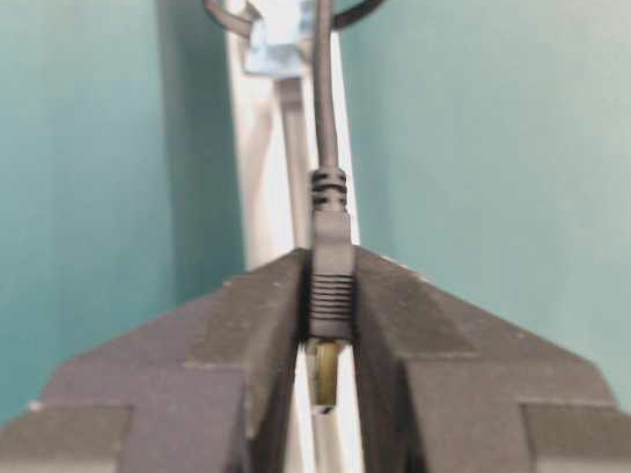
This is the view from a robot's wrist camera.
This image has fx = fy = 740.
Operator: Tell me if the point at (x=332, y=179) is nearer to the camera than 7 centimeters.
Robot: No.
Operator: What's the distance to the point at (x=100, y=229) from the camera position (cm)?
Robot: 21.8 centimeters.
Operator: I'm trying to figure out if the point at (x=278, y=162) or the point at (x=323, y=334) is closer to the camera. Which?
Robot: The point at (x=323, y=334).
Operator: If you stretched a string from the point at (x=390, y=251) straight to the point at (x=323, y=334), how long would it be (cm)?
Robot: 8.7 centimeters.
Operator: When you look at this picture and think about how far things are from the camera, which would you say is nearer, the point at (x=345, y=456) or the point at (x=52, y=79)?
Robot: The point at (x=345, y=456).
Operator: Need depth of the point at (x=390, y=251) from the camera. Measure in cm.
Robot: 22.4 centimeters.
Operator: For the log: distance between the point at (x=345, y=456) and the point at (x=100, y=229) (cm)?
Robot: 9.7 centimeters.
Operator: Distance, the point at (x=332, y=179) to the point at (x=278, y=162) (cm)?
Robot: 4.7 centimeters.
